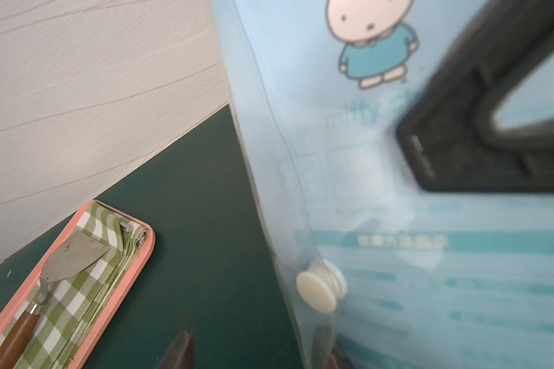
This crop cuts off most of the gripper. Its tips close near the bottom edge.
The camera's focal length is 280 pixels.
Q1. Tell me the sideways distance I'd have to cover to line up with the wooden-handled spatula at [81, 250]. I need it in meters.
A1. left by 0.257 m

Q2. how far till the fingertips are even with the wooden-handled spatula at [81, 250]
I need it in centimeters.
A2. 27.4 cm

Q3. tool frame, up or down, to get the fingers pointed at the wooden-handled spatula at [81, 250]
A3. down

